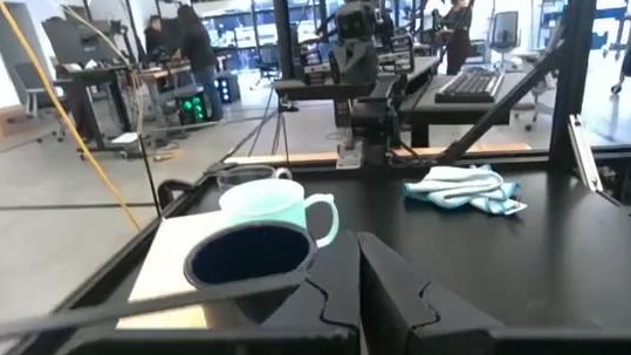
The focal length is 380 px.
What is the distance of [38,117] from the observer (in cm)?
457.5

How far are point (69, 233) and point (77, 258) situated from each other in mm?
407

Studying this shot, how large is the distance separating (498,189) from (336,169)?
1.016 ft

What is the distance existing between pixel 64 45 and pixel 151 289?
4181 mm

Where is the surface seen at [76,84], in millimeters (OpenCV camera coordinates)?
(-2359, -913, 3779)

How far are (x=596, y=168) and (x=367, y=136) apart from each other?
0.451 metres

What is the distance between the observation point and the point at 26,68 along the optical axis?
14.460 feet

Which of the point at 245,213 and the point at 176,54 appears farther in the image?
the point at 176,54

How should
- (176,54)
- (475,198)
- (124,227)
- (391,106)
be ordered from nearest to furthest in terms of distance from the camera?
(475,198) → (391,106) → (124,227) → (176,54)

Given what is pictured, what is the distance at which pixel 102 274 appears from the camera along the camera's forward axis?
49.3 cm

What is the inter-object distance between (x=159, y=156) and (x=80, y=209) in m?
0.951

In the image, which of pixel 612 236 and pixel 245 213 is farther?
pixel 612 236

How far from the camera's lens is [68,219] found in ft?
8.881

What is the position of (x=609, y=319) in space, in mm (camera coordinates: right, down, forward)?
(286, 138, 356)

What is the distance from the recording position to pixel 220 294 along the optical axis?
0.169m

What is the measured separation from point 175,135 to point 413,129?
3.659 m

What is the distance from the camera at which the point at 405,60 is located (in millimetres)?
611

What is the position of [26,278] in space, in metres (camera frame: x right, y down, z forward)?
(-1.574, 0.549, 2.058)

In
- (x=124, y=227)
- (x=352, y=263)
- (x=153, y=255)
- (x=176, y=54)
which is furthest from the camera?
(x=176, y=54)

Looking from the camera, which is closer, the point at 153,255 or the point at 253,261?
the point at 253,261

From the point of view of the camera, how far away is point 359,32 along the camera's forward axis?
592mm

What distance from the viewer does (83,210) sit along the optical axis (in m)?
2.834

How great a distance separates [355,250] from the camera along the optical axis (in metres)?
0.087
